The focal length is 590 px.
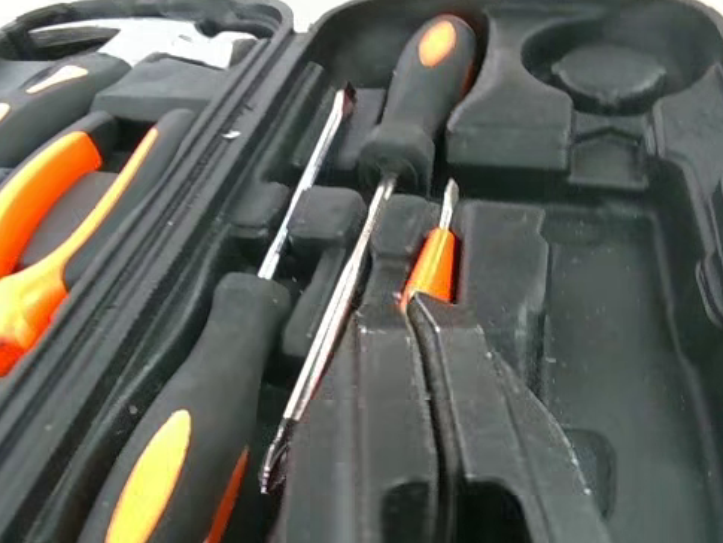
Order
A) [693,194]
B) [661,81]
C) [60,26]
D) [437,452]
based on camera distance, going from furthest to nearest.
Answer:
[60,26]
[661,81]
[693,194]
[437,452]

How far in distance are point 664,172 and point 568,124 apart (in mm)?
29

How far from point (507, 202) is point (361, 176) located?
0.142 ft

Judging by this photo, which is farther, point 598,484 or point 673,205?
point 673,205

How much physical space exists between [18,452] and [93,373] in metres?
0.020

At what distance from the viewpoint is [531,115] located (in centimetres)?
17.2

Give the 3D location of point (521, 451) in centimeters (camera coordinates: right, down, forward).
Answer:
(1.6, 1.8, 6.0)

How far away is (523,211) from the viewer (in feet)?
0.477

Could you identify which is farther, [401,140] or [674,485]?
[401,140]

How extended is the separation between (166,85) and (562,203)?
5.54 inches

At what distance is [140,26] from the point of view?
251 mm

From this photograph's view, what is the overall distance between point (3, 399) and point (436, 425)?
0.094m

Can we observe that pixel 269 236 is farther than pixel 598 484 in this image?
Yes

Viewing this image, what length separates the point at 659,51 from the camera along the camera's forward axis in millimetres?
197

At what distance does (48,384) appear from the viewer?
11.9 centimetres

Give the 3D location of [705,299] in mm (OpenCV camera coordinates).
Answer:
(73, 6, 125)

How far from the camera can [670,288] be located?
0.141 metres

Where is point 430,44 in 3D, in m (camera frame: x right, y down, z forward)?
(0.024, -0.078, 0.204)

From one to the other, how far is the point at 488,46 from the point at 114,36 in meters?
0.158

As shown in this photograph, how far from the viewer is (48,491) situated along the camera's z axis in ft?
0.355

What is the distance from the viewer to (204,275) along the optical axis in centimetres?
14.5

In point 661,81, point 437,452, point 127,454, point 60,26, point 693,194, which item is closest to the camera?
point 437,452

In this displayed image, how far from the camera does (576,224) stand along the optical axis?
0.535 feet
